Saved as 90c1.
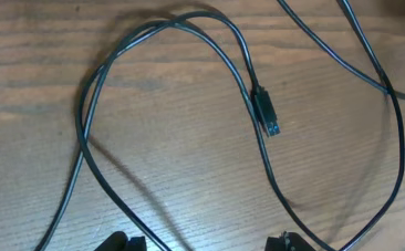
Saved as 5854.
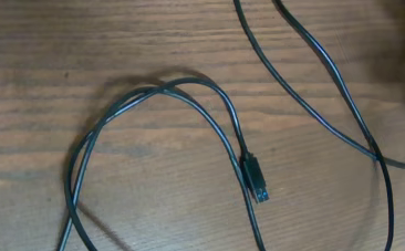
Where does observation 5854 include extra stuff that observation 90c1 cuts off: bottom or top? Top
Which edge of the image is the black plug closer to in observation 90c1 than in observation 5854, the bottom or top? Top
